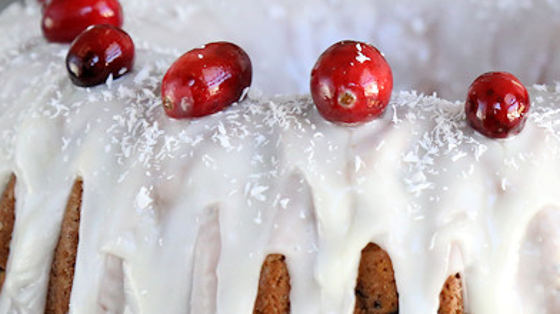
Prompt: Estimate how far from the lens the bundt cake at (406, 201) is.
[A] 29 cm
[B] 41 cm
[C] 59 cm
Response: [C]

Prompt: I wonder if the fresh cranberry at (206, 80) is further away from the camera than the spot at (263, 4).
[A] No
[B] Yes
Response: [A]

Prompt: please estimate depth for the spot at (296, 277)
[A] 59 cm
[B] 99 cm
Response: [A]

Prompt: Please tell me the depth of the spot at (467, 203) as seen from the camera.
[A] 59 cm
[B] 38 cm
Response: [A]

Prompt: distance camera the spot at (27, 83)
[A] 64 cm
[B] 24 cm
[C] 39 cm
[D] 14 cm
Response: [A]

